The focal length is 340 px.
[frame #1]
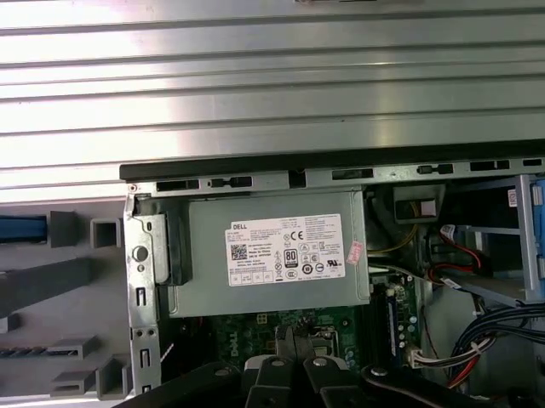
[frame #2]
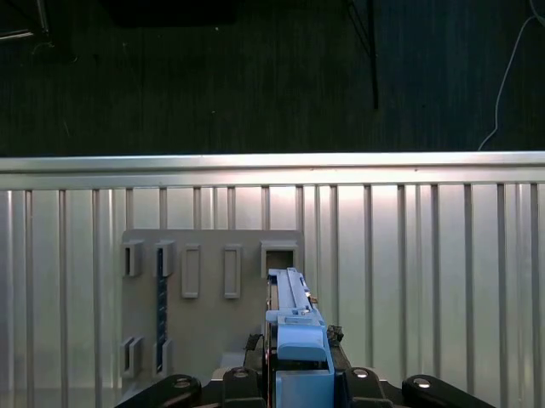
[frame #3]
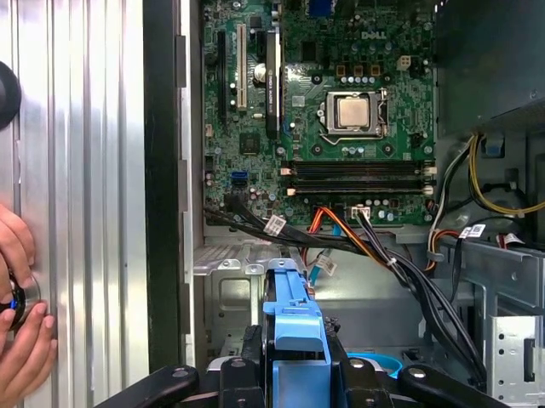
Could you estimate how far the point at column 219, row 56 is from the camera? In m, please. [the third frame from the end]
0.385 metres
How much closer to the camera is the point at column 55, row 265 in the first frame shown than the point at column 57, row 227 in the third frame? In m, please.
0.061 metres
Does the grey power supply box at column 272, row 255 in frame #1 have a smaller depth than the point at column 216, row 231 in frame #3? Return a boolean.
True
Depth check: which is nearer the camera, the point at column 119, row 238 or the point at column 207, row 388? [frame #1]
The point at column 207, row 388
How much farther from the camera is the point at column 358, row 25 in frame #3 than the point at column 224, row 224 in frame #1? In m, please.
0.131 metres
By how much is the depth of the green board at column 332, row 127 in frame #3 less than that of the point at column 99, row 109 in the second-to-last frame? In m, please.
0.861 metres
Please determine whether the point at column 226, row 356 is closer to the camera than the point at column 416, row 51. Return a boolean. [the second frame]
True
